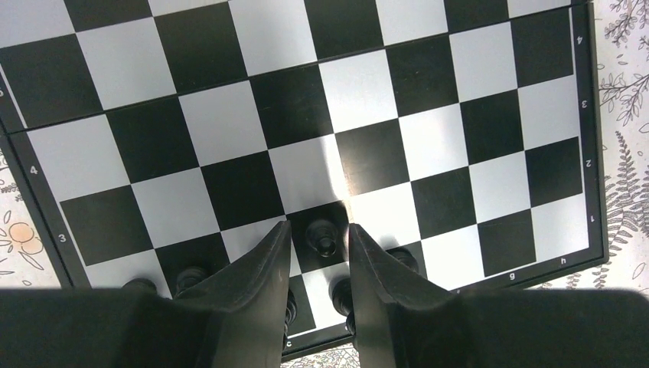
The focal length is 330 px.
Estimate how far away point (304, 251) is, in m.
0.162
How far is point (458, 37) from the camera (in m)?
0.154
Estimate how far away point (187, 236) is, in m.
0.154
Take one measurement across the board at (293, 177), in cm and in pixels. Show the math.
True size ≈ 28.2 cm
Edges: (27, 177), (601, 177)
Size in pixels = 601 - 27 = 574 px
